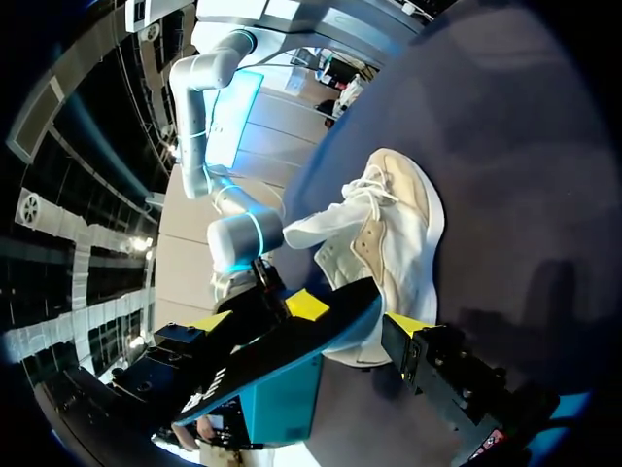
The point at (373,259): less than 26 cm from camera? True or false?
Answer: true
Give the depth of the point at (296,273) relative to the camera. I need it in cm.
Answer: 65.9 cm or so.
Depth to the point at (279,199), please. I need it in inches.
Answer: About 91.6 in from the camera.
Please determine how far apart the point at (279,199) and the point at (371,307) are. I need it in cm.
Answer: 225.5 cm or so.
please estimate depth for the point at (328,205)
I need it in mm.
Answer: It's 538 mm away.
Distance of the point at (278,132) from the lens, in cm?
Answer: About 241.0 cm.
